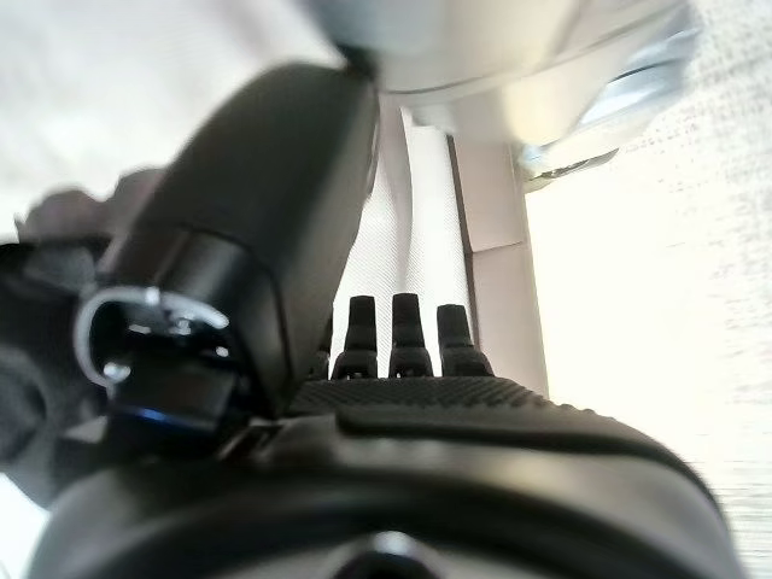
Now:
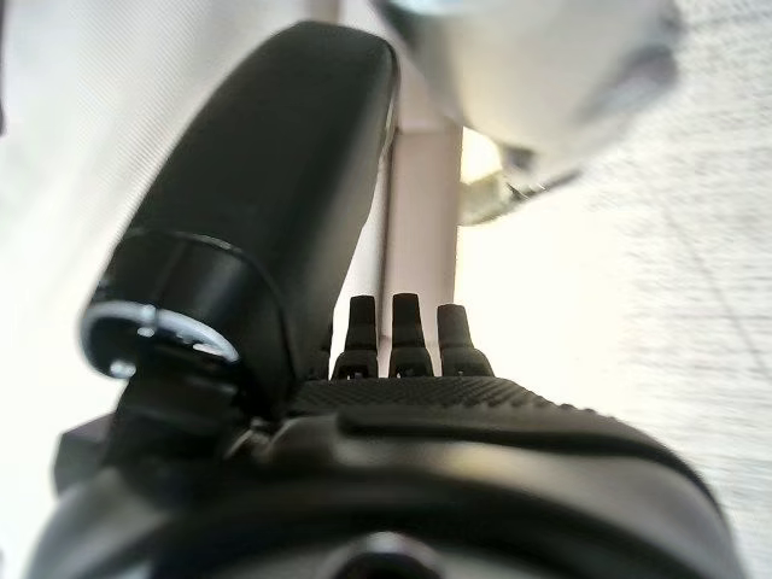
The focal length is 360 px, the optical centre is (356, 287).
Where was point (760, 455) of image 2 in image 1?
out of view
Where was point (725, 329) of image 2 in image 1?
out of view
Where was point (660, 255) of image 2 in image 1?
[757, 286]
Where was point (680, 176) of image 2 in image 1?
[757, 206]
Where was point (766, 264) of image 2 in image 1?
out of view
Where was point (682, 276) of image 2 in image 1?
out of view
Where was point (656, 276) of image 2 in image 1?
[759, 308]
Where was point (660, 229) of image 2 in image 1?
[750, 261]
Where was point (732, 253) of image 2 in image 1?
out of view
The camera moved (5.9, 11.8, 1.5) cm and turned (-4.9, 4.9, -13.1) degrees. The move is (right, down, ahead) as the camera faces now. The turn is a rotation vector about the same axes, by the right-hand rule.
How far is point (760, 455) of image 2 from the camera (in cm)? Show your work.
Match in image 1: out of view, so can't triangulate
Depth by eye ~ 53.2 cm
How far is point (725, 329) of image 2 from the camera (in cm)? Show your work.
Match in image 1: out of view, so can't triangulate
Depth by eye ~ 49.1 cm
